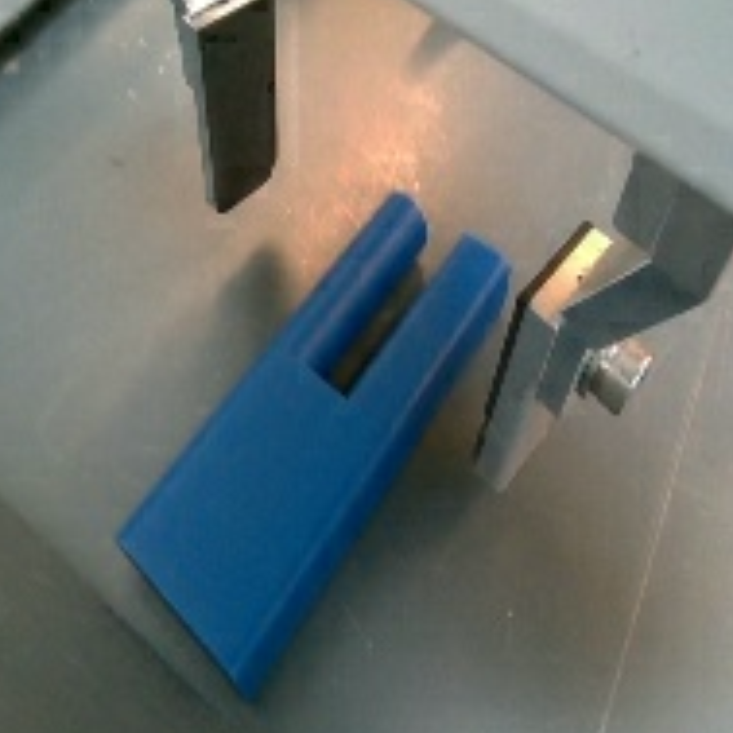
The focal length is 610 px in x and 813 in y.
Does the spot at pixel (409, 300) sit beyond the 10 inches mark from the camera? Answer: no
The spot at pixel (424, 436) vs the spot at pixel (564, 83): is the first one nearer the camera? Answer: no
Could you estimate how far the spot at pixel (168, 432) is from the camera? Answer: around 6.0 inches
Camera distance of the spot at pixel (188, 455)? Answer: around 5.2 inches
